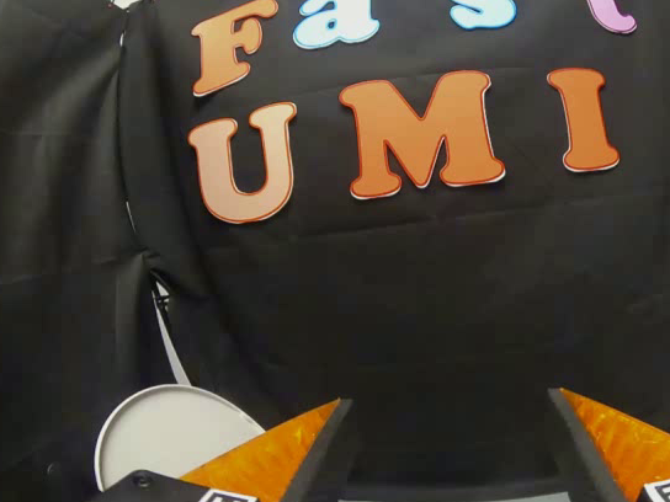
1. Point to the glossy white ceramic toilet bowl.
not in the image
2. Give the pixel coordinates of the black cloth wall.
(x=450, y=299)
